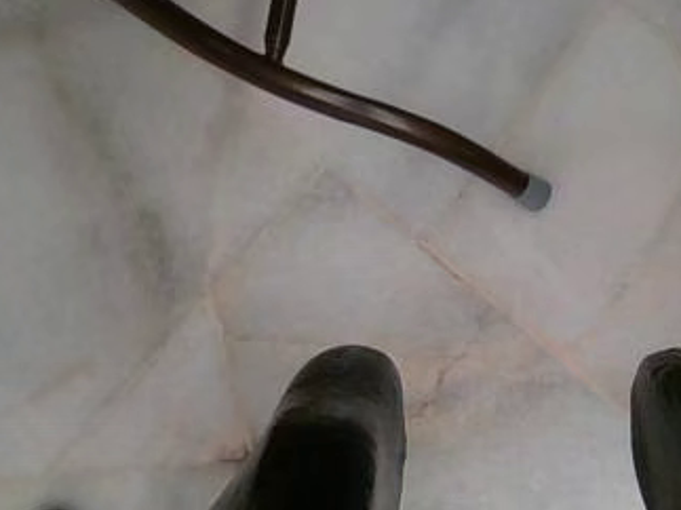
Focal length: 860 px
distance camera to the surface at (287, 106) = 0.734 m.
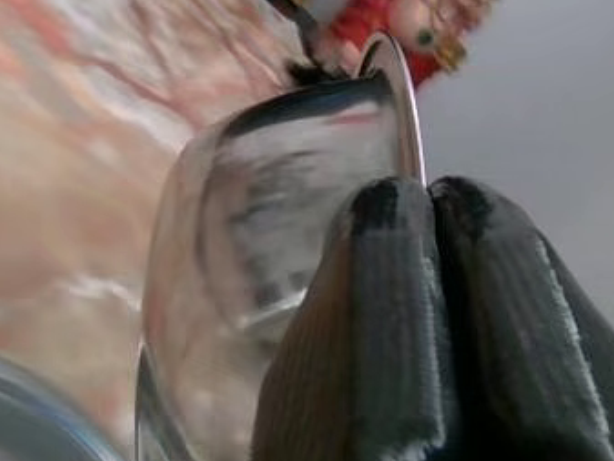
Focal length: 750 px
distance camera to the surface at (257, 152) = 0.152 m.
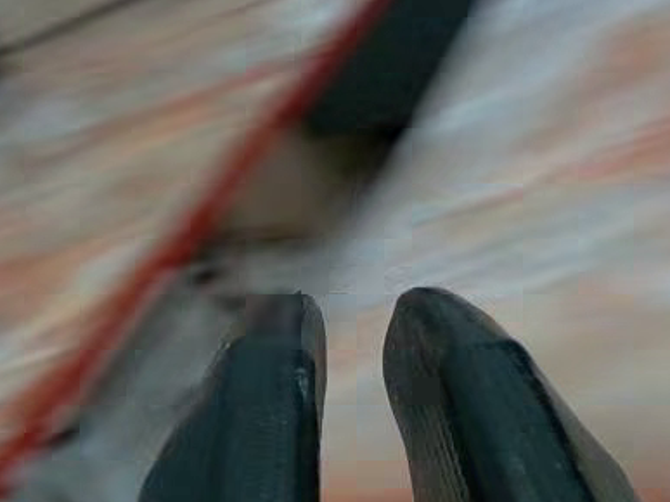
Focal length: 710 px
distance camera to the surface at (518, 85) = 0.352 m.
